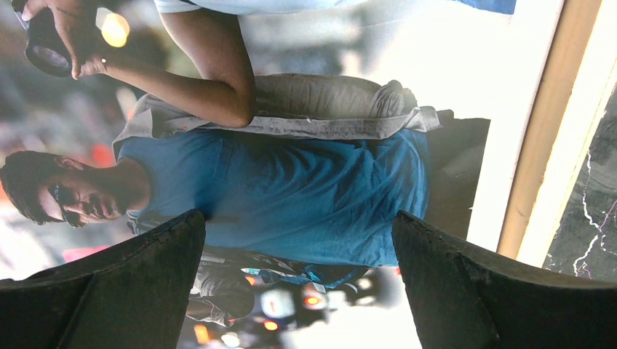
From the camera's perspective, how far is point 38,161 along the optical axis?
13.1 cm

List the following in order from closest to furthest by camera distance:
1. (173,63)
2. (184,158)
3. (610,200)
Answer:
(173,63) → (184,158) → (610,200)

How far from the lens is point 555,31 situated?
11.2 centimetres

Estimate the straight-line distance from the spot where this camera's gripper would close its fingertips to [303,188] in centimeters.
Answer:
1.4

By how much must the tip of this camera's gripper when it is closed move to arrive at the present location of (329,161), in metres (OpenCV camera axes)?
(0.014, -0.025, -0.011)

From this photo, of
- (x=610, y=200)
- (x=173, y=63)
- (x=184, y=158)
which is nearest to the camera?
(x=173, y=63)

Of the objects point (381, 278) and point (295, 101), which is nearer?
point (295, 101)

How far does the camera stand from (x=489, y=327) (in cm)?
7.2

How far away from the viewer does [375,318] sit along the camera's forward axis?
0.20 m

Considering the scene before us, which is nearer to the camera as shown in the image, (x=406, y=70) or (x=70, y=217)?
(x=406, y=70)

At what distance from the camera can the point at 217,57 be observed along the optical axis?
0.372ft

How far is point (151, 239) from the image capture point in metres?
0.10

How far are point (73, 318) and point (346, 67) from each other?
109 millimetres

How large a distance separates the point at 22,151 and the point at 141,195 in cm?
4.9

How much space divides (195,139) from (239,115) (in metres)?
0.02

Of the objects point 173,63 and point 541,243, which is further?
point 541,243

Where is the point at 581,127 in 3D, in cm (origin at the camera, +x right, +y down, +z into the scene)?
(10.4, -1.9, 11.5)

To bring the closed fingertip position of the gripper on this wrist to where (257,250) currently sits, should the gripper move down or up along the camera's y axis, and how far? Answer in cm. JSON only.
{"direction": "down", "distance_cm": 2.0}

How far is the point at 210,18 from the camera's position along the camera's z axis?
107mm

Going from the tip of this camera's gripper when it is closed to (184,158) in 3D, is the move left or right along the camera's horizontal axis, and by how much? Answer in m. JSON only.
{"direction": "left", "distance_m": 0.048}

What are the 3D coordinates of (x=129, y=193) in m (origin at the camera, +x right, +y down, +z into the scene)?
(-0.078, 0.007, 0.142)

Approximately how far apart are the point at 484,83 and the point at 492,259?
0.235 feet

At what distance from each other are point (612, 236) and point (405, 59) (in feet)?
0.54

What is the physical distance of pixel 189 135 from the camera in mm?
129

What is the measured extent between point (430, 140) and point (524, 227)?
61mm

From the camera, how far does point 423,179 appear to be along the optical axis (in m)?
0.14

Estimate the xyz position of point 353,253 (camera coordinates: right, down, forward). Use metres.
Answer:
(0.027, 0.040, 0.167)
